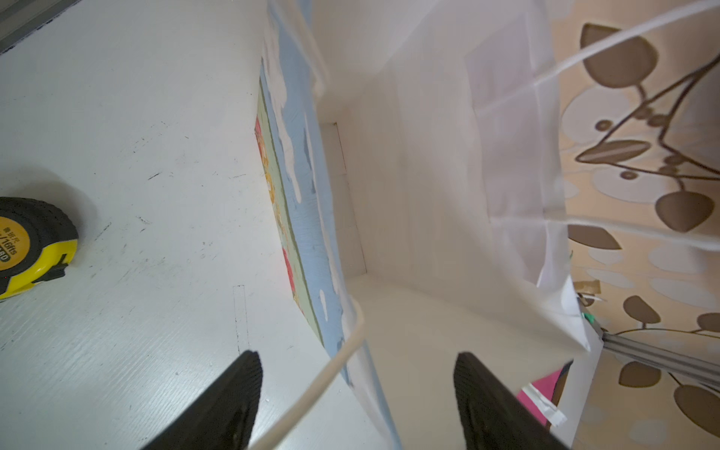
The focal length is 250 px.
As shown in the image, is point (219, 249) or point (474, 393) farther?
point (219, 249)

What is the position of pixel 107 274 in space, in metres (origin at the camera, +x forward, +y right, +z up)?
(0.254, -0.255, -0.046)

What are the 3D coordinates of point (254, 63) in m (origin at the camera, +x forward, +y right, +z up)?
(0.314, -0.132, 0.190)

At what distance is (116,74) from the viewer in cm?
25.9

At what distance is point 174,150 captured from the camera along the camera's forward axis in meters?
0.28

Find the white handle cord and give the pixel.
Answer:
(342, 358)

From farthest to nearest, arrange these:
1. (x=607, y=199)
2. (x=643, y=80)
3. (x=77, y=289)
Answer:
1. (x=607, y=199)
2. (x=643, y=80)
3. (x=77, y=289)

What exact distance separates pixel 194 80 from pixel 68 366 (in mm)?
300

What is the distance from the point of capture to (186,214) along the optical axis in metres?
0.28

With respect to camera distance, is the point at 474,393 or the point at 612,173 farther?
the point at 612,173

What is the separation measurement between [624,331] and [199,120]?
994 millimetres

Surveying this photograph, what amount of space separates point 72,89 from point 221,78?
13.3cm

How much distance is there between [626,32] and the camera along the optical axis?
10.09 inches

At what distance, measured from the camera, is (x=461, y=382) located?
0.292ft

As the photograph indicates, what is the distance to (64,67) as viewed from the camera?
24.3 centimetres

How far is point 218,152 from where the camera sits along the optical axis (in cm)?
29.7

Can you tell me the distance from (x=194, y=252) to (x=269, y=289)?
0.306 feet

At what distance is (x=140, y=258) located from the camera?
265 millimetres

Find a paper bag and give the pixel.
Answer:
(409, 195)
